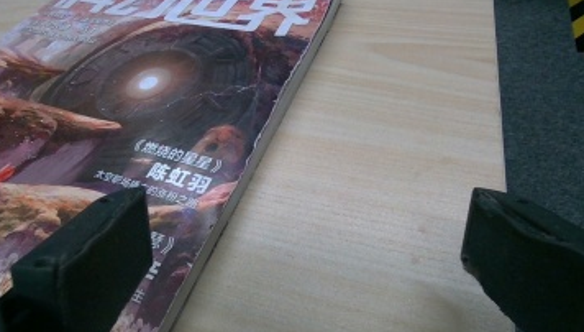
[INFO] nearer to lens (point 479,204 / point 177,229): Point 479,204.
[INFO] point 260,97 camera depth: 0.164 m.
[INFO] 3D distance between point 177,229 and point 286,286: 0.045 m.
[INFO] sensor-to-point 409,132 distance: 0.149 m.
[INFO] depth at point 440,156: 0.141 m.
